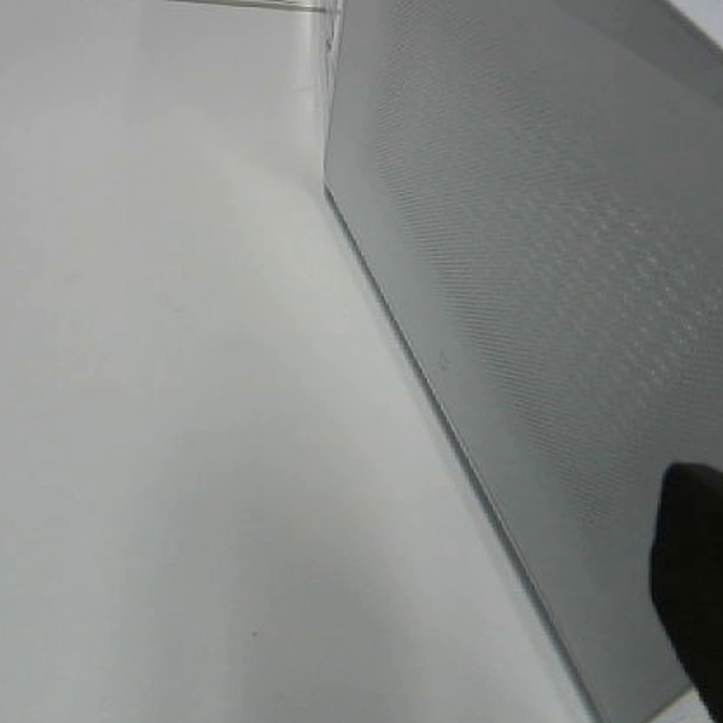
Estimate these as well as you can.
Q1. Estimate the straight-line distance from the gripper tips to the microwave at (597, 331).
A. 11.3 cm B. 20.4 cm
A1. B

